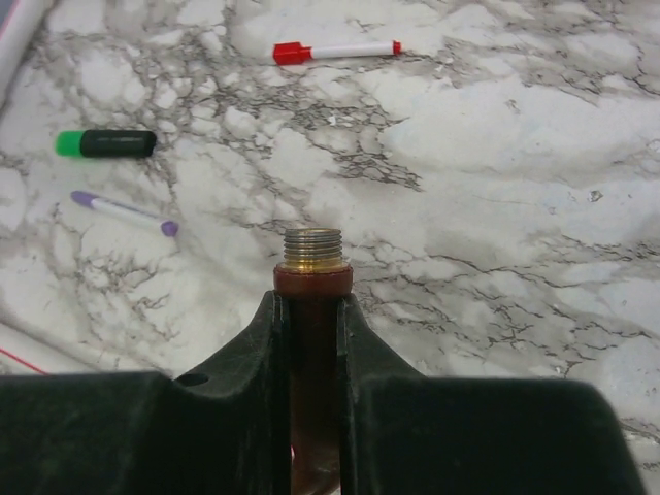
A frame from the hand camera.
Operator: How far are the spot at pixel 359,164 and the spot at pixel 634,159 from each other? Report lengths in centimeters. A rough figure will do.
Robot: 17
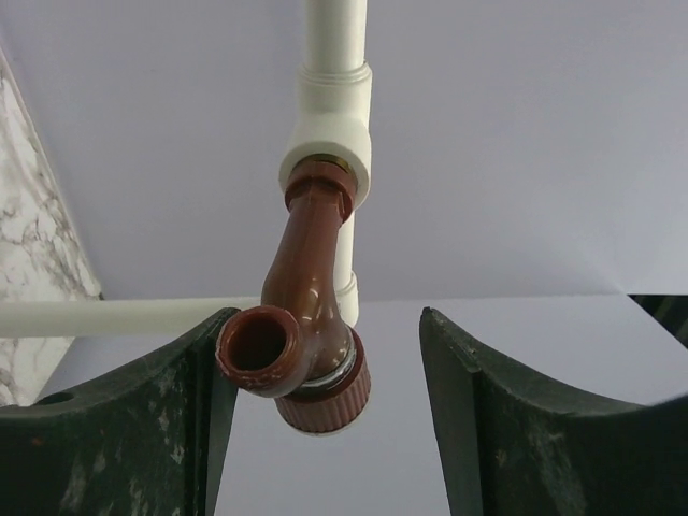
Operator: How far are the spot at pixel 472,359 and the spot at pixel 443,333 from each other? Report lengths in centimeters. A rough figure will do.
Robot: 2
